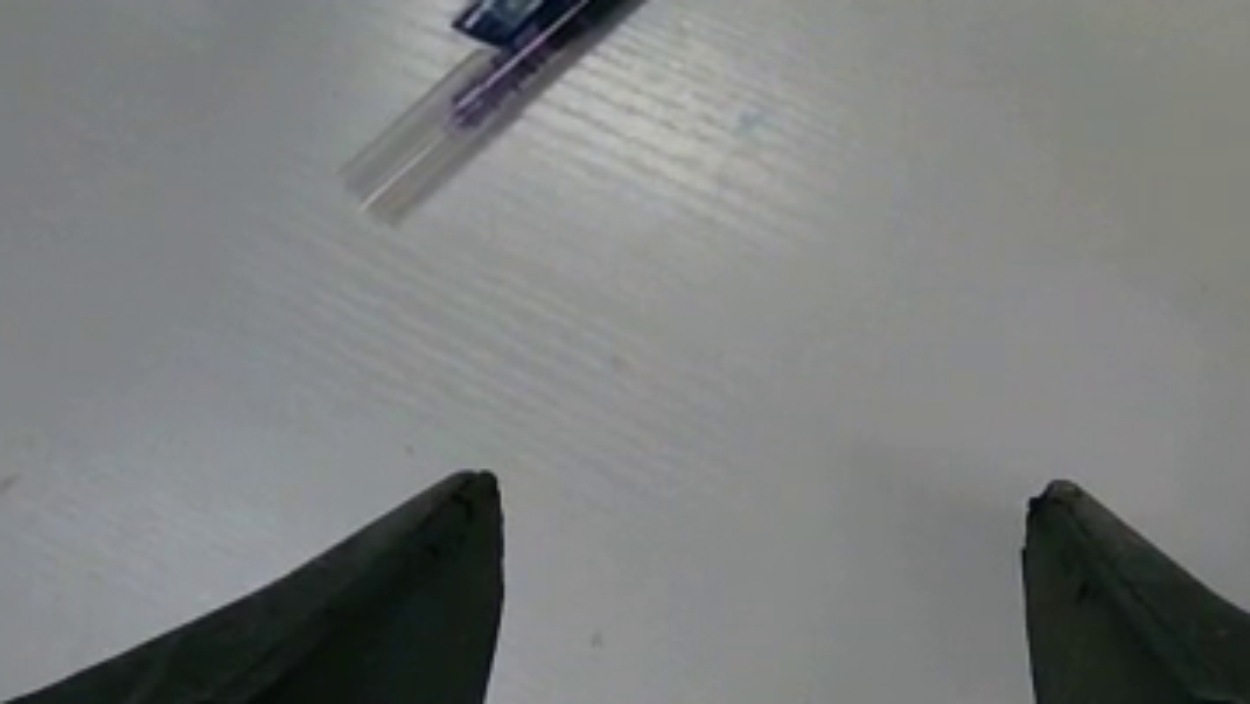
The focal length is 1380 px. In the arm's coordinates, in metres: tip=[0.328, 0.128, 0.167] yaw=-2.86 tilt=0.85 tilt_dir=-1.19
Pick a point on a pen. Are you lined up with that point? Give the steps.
Pen: pixel (481, 96)
Where the gripper would land if it went straight down: (870, 406)
Error right in the image: about -0.085 m
Error up in the image: about 0.066 m
Image right, in the arm's axes = (cos(yaw), sin(yaw)) = (cos(-2.86), sin(-2.86)) = (-0.961, -0.278)
Image up, in the arm's axes = (-sin(yaw), cos(yaw)) = (0.278, -0.961)
Move = error right * image right + error up * image up = -0.085 * (-0.961, -0.278) + 0.066 * (0.278, -0.961) = (0.100, -0.040) m
New position = tip + move = (0.328, 0.128) + (0.100, -0.040) = (0.428, 0.088) m
Length of the move = sqrt(0.100^2 + (-0.040)^2) = 0.108 m
Lined up (within 0.02 m)? 0.108 >= 0.02, so no
